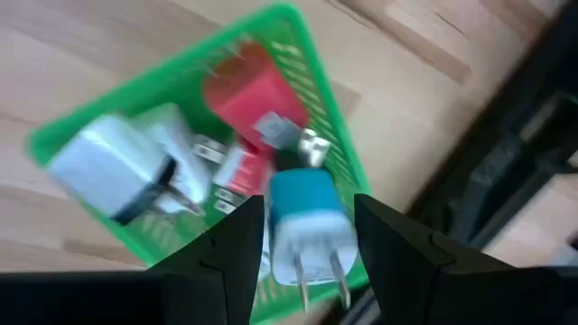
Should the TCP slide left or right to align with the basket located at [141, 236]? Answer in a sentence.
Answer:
I'm going with left.
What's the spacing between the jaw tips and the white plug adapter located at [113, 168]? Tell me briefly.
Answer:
About 74 mm.
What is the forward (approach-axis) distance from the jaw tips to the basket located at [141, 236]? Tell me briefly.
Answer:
The basket located at [141, 236]: 21 mm.
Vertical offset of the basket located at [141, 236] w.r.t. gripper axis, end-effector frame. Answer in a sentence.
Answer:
Jog 27 mm down.
